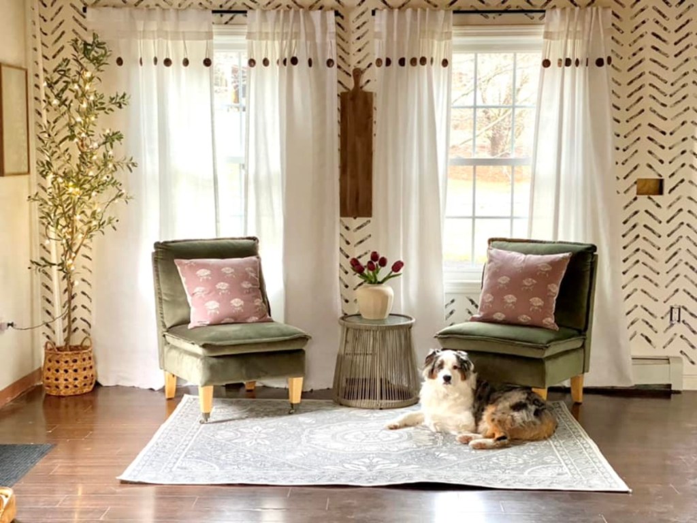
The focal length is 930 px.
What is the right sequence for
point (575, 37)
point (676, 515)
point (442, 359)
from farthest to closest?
point (575, 37) > point (442, 359) > point (676, 515)

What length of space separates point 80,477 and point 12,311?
1.71 m

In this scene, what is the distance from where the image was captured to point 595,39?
556 cm

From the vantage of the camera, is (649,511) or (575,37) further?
(575,37)

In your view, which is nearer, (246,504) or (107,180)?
(246,504)

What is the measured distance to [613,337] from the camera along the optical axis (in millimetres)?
5703

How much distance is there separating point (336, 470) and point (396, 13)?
112 inches

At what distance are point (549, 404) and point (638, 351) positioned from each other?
1.00 m

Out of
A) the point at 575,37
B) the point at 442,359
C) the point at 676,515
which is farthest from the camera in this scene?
the point at 575,37

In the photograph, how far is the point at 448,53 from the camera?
18.5 feet

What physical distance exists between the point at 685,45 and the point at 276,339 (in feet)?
9.98

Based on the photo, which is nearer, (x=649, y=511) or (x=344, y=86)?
(x=649, y=511)

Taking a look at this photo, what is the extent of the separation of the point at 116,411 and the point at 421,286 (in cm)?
196

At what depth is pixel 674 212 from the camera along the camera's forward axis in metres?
5.73

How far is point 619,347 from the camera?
5.71 meters

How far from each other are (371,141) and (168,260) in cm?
144

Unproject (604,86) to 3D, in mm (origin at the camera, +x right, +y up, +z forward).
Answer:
(1532, 1051, 5578)

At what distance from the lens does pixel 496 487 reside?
13.1 ft

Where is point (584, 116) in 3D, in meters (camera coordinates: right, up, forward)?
(1.41, 0.87, 5.58)

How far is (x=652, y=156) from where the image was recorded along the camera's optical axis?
18.7ft

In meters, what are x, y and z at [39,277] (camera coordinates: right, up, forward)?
(-1.94, -0.10, 5.84)

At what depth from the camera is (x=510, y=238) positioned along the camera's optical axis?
19.4ft

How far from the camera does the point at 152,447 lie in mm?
4531
